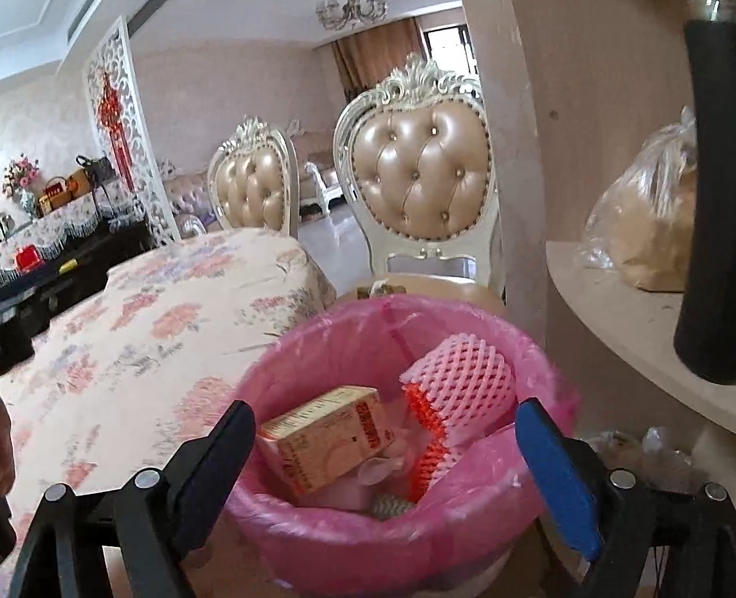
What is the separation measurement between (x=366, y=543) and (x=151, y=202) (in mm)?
2994

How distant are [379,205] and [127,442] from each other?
0.905m

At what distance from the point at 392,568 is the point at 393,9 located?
17.230 feet

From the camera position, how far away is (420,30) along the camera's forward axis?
4203 mm

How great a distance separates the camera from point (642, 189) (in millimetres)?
205

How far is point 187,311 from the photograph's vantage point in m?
0.496

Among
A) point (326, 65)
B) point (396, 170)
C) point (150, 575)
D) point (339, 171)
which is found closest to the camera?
point (150, 575)

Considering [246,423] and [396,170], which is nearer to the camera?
[246,423]

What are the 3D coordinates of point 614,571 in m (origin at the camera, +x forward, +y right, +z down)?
(0.039, 0.043, 0.048)

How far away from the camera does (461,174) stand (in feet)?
2.837

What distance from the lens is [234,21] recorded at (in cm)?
296.3

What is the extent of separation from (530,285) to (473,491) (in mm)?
311

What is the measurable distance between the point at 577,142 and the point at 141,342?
1.939 feet

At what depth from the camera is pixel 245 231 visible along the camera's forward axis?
0.895 meters

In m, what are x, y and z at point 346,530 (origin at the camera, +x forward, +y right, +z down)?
(0.140, -0.011, 0.104)

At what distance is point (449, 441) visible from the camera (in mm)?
256

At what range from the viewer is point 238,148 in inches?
55.91

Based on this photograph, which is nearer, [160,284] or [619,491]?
[619,491]

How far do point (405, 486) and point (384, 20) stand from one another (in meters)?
5.605

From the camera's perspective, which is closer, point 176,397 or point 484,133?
point 176,397

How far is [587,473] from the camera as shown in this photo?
6.8 cm

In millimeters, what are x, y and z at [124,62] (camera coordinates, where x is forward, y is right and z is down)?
(1816, -1861, -1783)

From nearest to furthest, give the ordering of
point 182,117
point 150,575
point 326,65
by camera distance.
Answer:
point 150,575
point 182,117
point 326,65
